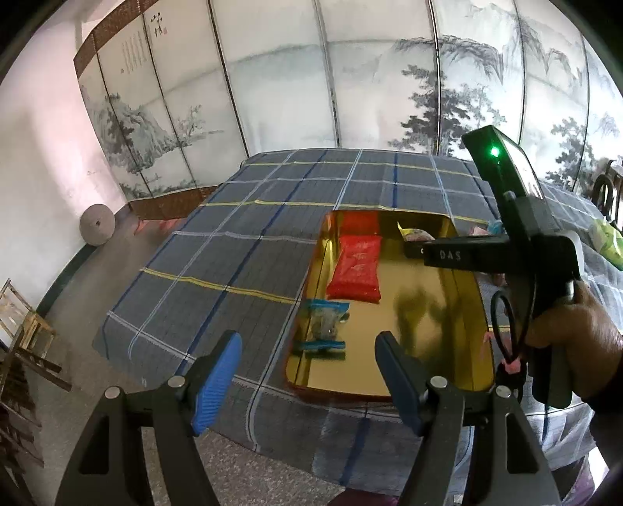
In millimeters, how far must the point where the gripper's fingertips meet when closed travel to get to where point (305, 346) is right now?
104

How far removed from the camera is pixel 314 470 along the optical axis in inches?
5.90

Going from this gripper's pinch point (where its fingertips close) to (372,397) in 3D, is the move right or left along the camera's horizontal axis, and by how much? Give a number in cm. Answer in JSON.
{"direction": "right", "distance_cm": 4.7}

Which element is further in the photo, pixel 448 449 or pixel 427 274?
pixel 427 274

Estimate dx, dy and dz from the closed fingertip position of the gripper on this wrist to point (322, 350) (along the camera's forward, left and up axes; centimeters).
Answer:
(10.3, -1.5, -4.8)

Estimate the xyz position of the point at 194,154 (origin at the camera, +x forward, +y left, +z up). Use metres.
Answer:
(1.256, 0.714, 0.719)

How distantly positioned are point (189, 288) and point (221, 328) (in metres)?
0.104

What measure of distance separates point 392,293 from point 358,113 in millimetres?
1009

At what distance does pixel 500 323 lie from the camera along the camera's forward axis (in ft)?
0.677

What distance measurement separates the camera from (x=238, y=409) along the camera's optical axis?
19.6 cm

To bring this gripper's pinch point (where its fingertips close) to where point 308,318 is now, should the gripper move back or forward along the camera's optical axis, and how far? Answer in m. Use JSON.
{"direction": "forward", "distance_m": 0.114}

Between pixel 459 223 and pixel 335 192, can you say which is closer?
pixel 459 223

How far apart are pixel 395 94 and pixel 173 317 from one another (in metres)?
1.129

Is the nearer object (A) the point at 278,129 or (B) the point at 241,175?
(B) the point at 241,175

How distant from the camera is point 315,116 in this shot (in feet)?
3.230

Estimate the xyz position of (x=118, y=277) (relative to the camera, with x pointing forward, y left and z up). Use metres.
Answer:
(1.463, 1.501, -0.070)

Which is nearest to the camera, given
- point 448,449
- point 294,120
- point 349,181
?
point 448,449

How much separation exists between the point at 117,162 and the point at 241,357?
2.135 meters

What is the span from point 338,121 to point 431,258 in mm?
1084

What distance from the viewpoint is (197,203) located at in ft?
5.114

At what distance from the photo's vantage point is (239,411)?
19.4 cm

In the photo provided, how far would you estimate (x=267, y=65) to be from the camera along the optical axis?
0.807 metres

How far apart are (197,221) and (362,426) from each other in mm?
472

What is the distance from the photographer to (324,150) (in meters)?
0.665

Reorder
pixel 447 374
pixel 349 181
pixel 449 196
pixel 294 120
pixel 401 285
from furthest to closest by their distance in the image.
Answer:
pixel 294 120
pixel 349 181
pixel 449 196
pixel 401 285
pixel 447 374

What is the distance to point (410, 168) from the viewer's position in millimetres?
509

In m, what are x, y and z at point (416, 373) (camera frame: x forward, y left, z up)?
(0.074, -0.039, -0.038)
